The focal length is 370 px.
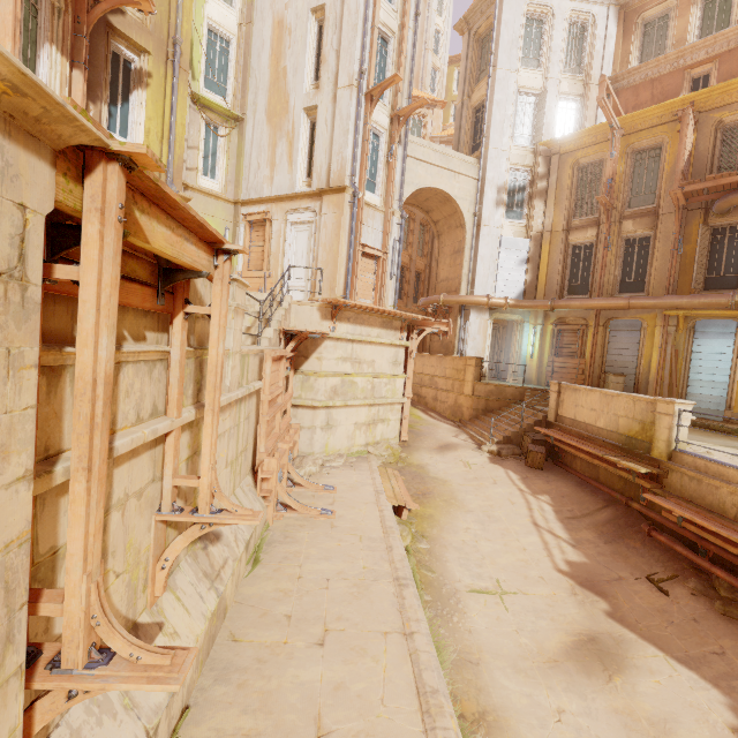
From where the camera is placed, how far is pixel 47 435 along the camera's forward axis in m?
2.16

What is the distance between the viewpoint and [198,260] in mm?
3117

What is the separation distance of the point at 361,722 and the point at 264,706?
1.00 m

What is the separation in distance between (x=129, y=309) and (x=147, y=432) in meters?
1.01

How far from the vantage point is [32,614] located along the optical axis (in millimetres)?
1849

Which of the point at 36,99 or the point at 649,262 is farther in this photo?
the point at 649,262

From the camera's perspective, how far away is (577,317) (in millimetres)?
18000

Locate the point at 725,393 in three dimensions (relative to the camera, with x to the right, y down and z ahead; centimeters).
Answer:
(1387, 96, 1434)

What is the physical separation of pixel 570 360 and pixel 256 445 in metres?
16.1

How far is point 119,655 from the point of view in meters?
1.97

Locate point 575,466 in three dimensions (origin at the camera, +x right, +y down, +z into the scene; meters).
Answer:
(6.79, 3.20, 12.11)

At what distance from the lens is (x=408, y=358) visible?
14281mm

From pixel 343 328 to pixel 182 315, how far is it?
8.64 meters

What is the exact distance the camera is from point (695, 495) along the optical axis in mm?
8047

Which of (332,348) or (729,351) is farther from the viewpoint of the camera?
(729,351)

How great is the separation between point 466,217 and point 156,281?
1863 cm

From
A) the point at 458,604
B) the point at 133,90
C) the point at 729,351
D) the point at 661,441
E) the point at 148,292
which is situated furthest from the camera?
the point at 729,351

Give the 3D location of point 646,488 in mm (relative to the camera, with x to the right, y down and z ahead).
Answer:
(6970, 2999, 9273)

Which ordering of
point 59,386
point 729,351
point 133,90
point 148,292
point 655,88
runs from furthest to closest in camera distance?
point 655,88
point 729,351
point 133,90
point 148,292
point 59,386

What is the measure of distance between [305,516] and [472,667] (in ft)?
13.1

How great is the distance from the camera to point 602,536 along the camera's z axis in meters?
9.16

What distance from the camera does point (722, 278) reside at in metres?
14.8

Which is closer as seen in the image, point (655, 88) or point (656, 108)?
point (656, 108)
